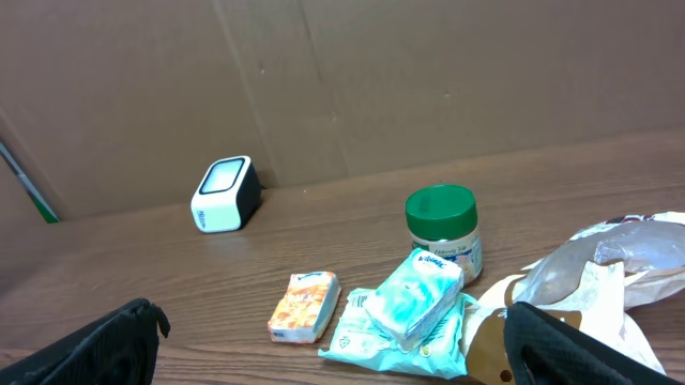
Estimate the distance between the fingertips and the orange pack near (305, 308). Measure in mm. 251 mm.
how far sideways is the teal wipes pack near (365, 348) from the tool tip
Measure in mm. Right by 20 mm.
Please estimate how far the teal wipes pack near (365, 348) lies ahead of the gripper tips along its pointing axis. Measure in mm. 131 mm.
